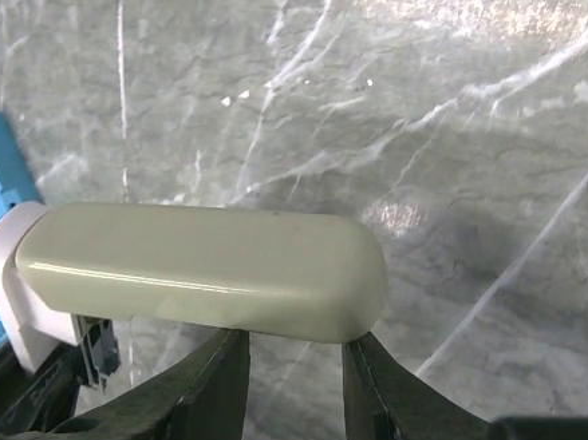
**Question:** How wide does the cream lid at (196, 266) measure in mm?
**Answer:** 31 millimetres

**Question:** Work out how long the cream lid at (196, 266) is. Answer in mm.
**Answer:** 102 millimetres

